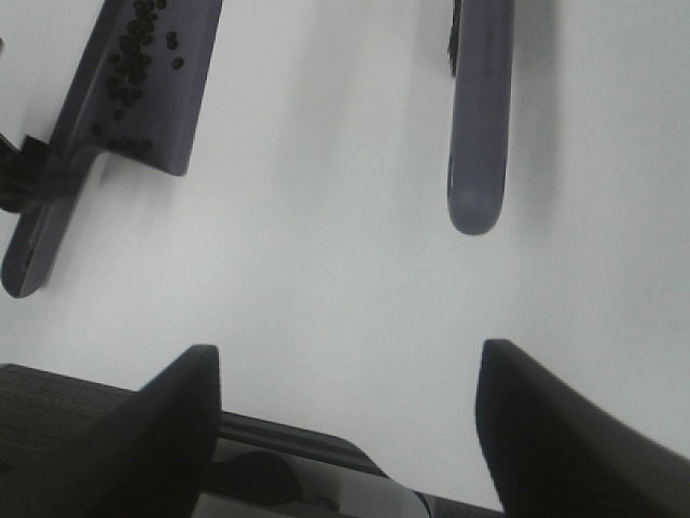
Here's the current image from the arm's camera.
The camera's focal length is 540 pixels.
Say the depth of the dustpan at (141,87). 465 millimeters
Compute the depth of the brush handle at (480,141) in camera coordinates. 266 millimeters
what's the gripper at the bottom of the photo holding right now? nothing, it's empty
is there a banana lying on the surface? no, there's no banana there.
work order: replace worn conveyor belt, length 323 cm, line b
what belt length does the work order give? 323 cm
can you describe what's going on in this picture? a pale, smooth surface is seen from above, with a dark grey dustpan holding small dark bits at the upper left and a dark grey handle coming in from the top. two blurry dark gripper fingers stick in from the bottom, and there's something dark past the edge of the surface at the lower left.
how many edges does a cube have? twelve
